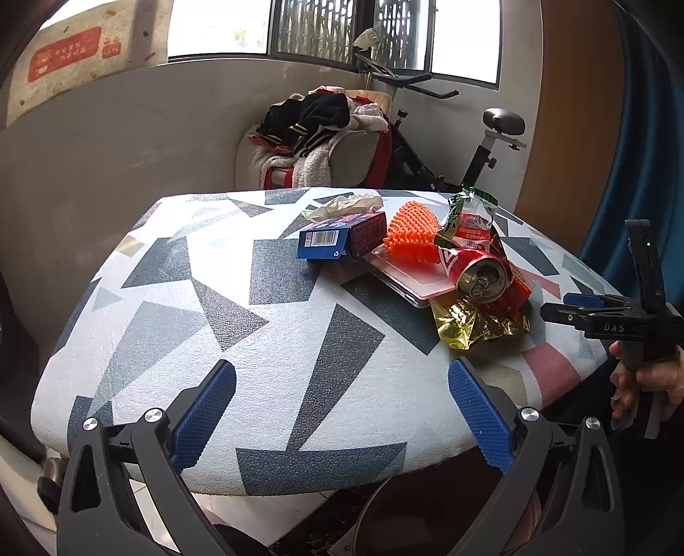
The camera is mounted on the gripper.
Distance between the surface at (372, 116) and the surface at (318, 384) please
101.9 centimetres

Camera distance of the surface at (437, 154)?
130.2 centimetres

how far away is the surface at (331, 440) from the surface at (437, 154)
153.3 centimetres

